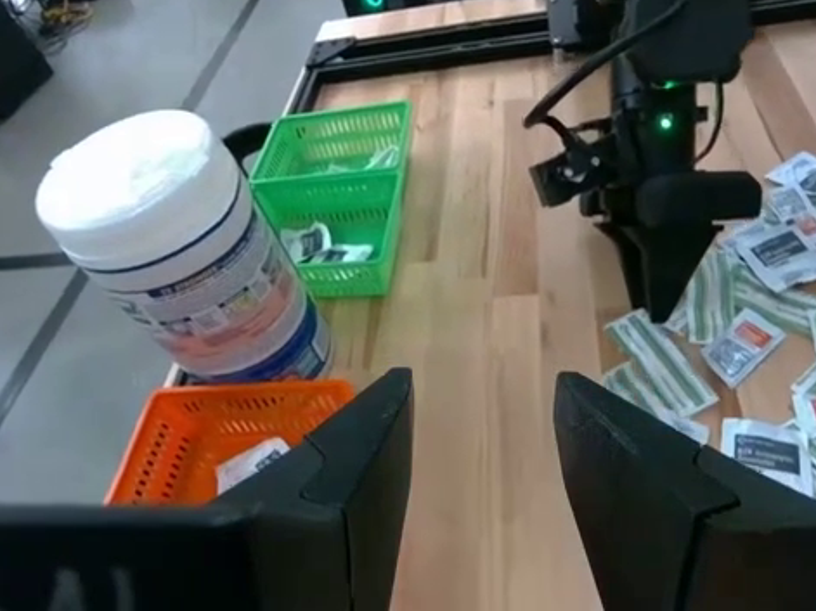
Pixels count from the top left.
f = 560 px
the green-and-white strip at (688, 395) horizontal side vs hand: right
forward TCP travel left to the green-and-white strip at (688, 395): 254mm
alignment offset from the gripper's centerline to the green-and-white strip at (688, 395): right: 162mm, then down: 140mm
